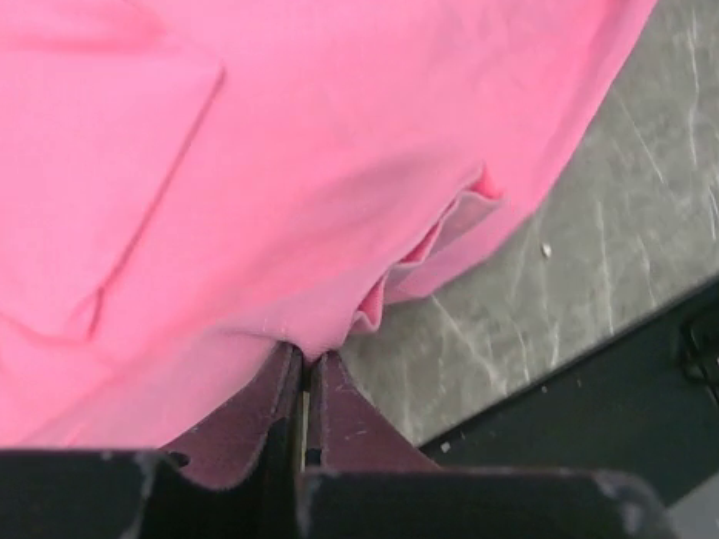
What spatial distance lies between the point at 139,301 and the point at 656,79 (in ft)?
1.33

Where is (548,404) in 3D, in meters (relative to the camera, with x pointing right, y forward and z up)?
(0.124, 0.399, -0.089)

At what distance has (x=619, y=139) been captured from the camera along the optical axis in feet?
1.46

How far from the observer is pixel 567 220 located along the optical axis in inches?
16.65

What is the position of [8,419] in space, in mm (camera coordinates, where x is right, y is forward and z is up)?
(-184, 305, -79)

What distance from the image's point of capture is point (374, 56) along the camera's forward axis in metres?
0.39

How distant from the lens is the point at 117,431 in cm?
31.2

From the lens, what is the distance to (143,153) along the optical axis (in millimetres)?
341

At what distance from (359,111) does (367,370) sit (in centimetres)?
16.3

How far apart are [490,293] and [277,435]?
328mm

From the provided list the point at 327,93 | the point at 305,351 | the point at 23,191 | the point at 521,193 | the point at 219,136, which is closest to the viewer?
the point at 305,351

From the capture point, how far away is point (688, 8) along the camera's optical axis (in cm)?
48.1

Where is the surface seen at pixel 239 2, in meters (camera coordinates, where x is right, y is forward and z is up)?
(-0.075, 0.372, 0.165)

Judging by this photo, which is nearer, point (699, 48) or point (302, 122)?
point (302, 122)

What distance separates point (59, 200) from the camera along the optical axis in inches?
12.66

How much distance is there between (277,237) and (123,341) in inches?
4.17

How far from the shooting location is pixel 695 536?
16.44 inches

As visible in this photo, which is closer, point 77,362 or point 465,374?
point 77,362

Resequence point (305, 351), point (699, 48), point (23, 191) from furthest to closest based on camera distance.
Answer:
1. point (699, 48)
2. point (23, 191)
3. point (305, 351)

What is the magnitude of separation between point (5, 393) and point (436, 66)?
1.070 ft

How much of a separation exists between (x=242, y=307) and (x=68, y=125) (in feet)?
0.46

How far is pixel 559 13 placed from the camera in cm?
44.3

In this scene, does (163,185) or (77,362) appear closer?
(77,362)
